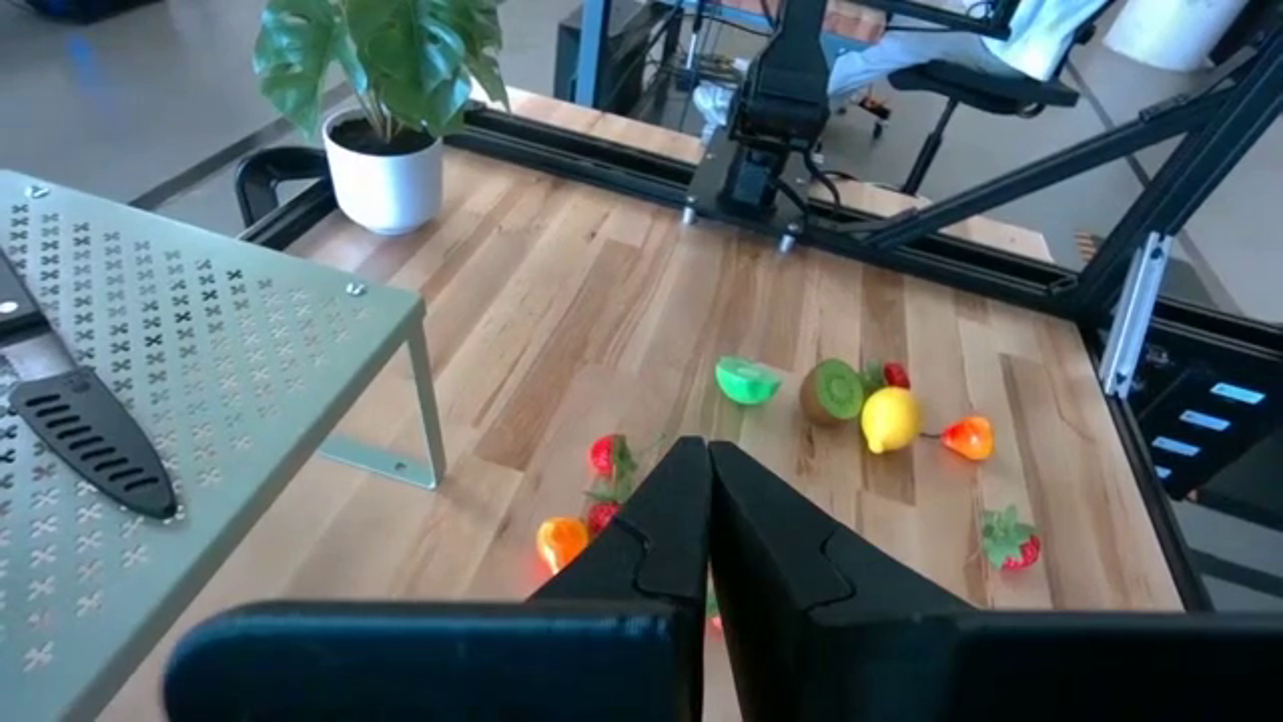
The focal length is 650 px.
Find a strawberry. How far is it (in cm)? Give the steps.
Pixel: (1009, 540)
Endpoints: (1006, 508), (1014, 568)
Apparent size = √((1014 - 1006)² + (568 - 508)²) = 61 px
Real size ≈ 3.9 cm
Depth = focal length · real size / apparent size = 650 · 3.9 / 61 = 41.6 cm
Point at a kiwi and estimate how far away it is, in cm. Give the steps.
Pixel: (830, 384)
Endpoints: (831, 359), (831, 424)
Apparent size = 424 - 359 = 65 px
Real size ≈ 4.9 cm
Depth = focal length · real size / apparent size = 650 · 4.9 / 65 = 49.0 cm
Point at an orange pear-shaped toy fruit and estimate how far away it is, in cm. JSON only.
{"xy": [969, 438], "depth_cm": 48.7}
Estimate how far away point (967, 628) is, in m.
0.035
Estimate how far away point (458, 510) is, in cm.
39.8
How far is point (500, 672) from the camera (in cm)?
3.5
